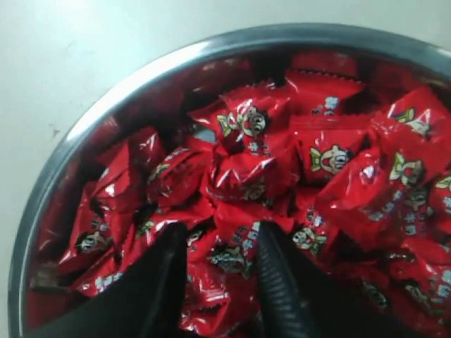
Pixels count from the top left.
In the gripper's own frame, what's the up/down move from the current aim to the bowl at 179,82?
up: 5.0 cm

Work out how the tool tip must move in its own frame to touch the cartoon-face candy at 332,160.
right: 4.1 cm, up: 2.4 cm, forward: 1.9 cm

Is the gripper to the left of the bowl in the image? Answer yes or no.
no

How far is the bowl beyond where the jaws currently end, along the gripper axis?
4.1 cm

